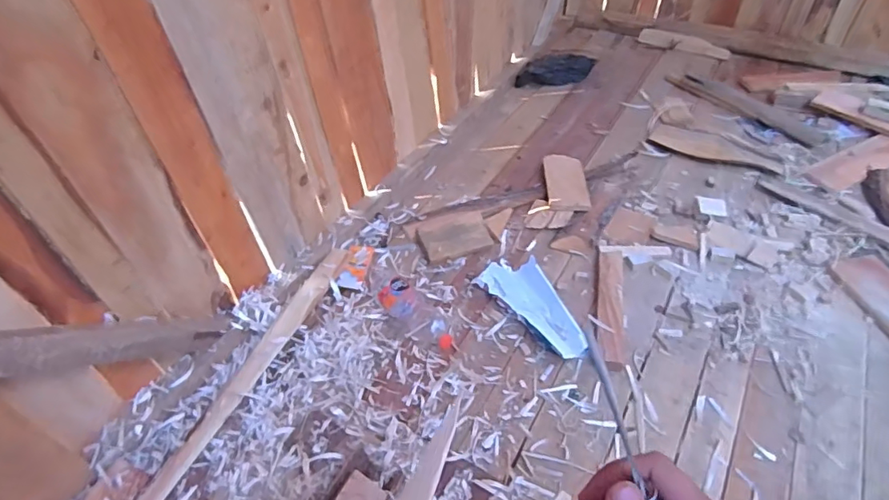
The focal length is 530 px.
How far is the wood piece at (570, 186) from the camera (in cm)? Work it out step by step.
Edge pixels: (566, 155), (566, 210)
Actual size: about 13.5 cm
Size in the image = 210 - 155 = 55 px
Distance = focal length * actual size / size in the image = 530 * 13.5 / 55 = 130.1 cm
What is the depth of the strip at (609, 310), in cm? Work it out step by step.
Edge pixels: (608, 251), (612, 366)
Actual size: about 22.6 cm
Size in the image = sqrt((612 - 608)^2 + (366 - 251)^2) = 115 px
Distance = focal length * actual size / size in the image = 530 * 22.6 / 115 = 104.2 cm
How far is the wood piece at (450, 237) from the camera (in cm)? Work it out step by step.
Edge pixels: (419, 247), (487, 225)
Actual size: about 16.0 cm
Size in the image = sqrt((487 - 419)^2 + (247 - 225)^2) = 71 px
Distance = focal length * actual size / size in the image = 530 * 16.0 / 71 = 119.4 cm
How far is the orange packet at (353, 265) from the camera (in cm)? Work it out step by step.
Edge pixels: (361, 245), (348, 289)
Actual size: about 9.7 cm
Size in the image = sqrt((361 - 348)^2 + (289 - 245)^2) = 46 px
Distance = focal length * actual size / size in the image = 530 * 9.7 / 46 = 111.8 cm
